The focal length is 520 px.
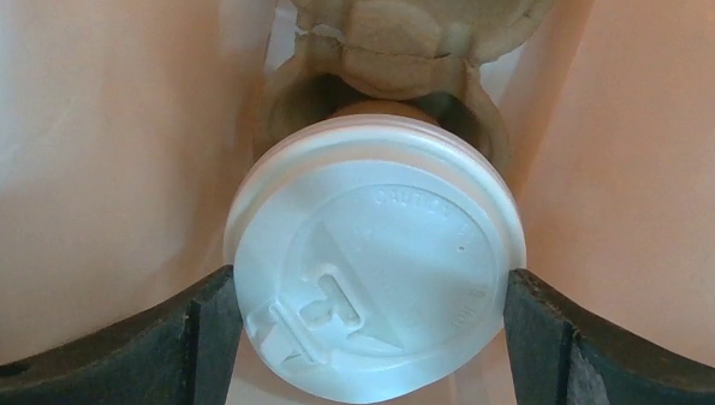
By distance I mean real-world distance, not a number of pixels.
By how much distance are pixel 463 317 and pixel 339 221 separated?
0.05 meters

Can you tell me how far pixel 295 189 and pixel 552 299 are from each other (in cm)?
6.8

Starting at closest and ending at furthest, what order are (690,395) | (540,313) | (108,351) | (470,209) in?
1. (690,395)
2. (108,351)
3. (540,313)
4. (470,209)

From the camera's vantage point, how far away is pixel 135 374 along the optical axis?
0.284 ft

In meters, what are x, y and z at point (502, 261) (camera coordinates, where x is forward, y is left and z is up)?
(0.139, -0.040, -0.016)

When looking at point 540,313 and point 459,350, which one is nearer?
point 540,313

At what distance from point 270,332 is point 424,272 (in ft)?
0.15

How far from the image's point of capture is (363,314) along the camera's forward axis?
0.15 m

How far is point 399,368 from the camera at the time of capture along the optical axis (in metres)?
0.15

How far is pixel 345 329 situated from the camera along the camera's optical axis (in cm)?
14.8

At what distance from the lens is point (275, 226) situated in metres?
0.14

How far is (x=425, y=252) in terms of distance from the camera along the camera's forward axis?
140 millimetres

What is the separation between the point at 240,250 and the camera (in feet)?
0.46

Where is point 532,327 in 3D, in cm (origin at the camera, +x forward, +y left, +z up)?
(11.4, -4.0, -2.8)

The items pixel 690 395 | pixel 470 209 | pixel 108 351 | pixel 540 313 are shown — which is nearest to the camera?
pixel 690 395

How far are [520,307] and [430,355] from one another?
0.04m

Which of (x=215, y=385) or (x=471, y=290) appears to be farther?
(x=471, y=290)

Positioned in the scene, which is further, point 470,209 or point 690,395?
point 470,209

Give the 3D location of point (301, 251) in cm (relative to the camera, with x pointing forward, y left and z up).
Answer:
(14.0, 1.5, -1.3)

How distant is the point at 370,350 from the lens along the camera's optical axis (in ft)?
0.50

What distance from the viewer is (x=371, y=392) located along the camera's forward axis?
6.12 inches

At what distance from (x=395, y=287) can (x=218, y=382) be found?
5.1 centimetres

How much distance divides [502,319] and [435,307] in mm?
20
